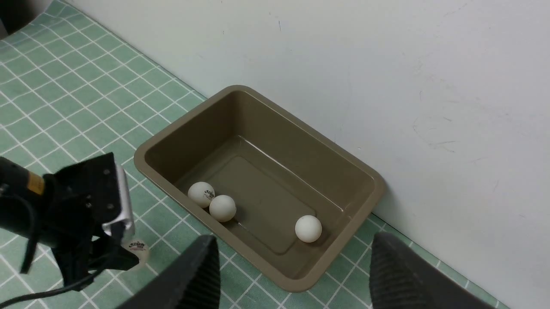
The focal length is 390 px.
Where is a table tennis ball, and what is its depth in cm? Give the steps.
Location: (308, 228)
Edges: (294, 228), (321, 228)
Size in the image = 321 - 294 = 27 px
Actual size ≈ 3.9 cm
Depth = focal length · actual size / size in the image = 390 · 3.9 / 27 = 56.3 cm
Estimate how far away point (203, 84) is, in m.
0.732
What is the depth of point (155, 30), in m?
0.723
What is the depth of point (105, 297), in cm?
50.5
